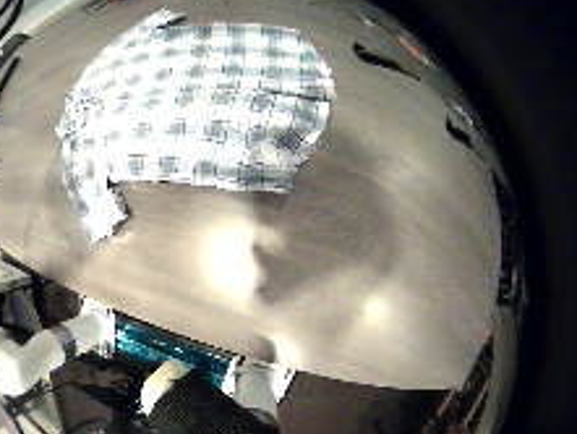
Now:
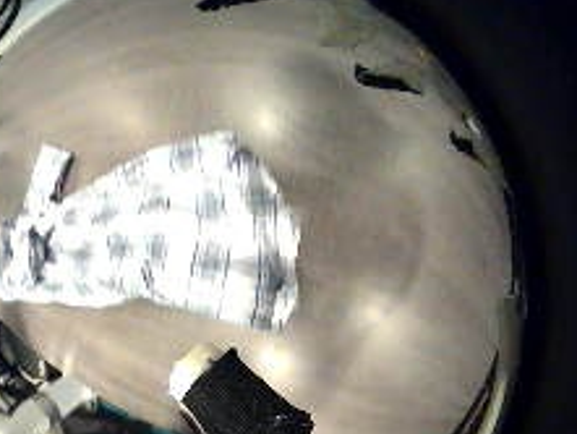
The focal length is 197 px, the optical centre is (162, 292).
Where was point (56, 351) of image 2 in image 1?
[83, 272]
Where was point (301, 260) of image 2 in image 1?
[320, 151]
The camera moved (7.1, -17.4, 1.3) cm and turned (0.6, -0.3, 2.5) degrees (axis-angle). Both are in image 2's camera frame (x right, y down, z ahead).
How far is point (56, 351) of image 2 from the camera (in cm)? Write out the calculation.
Match in image 1: (83, 272)
Lens distortion: too large to triangulate
Depth ≈ 42.0 cm
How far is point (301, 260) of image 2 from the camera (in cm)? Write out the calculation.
Match in image 1: (320, 151)
Lens distortion: too large to triangulate
Depth ≈ 17.7 cm
